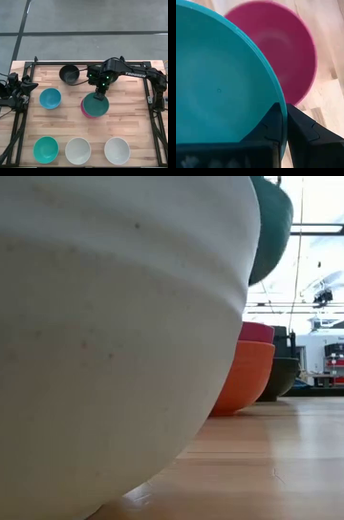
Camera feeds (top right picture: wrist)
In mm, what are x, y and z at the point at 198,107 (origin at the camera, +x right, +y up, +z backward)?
(-54, -21, -140)

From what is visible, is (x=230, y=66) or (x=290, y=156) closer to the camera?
(x=230, y=66)

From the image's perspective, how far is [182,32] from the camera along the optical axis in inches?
4.18

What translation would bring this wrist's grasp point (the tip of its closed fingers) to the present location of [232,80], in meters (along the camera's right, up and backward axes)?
(-0.041, 0.021, -0.015)

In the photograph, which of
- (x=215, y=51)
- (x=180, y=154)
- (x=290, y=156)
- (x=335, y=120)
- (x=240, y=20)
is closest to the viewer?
(x=180, y=154)

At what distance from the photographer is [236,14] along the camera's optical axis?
0.197m

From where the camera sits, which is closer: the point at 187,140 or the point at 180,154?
the point at 180,154

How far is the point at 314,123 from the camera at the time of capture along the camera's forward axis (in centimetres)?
7.3

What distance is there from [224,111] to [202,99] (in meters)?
0.022

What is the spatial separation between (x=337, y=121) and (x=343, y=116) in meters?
0.013

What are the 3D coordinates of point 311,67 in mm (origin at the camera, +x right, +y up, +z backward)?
(68, 22, -196)

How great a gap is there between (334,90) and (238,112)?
201 millimetres

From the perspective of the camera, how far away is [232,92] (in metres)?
0.127

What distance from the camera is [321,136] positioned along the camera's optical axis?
0.061 m

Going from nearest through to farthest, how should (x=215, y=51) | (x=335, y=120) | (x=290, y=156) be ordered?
1. (x=215, y=51)
2. (x=335, y=120)
3. (x=290, y=156)

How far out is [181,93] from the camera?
0.136 metres

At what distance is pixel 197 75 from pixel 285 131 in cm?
8.4

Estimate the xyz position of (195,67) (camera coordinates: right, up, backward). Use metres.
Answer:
(-0.051, 0.013, -0.125)

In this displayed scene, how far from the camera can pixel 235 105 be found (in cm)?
13.0

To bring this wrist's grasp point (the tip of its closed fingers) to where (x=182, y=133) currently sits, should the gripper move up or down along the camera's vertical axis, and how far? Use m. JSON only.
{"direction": "down", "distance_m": 0.028}

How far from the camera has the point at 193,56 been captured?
0.393 ft

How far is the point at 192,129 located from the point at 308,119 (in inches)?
4.42

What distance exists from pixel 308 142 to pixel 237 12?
0.183 m

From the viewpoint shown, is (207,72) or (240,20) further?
(240,20)

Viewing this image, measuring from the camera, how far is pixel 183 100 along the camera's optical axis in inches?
5.43

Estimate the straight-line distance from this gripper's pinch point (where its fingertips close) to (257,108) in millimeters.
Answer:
25

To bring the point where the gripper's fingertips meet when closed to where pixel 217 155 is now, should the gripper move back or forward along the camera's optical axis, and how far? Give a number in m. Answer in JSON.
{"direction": "back", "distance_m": 0.072}
